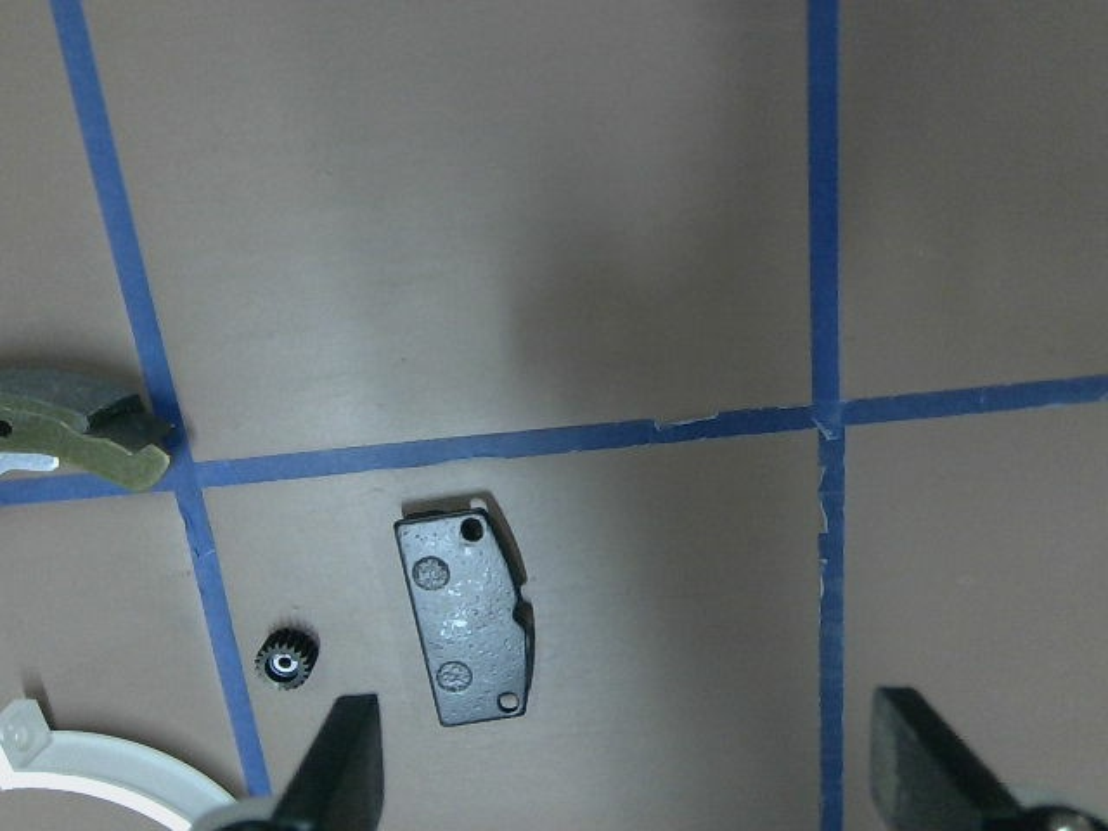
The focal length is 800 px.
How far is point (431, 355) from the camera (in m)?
0.288
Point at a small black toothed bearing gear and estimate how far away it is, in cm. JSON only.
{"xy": [289, 650], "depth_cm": 30.9}
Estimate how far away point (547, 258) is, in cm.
27.8
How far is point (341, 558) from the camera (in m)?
0.311
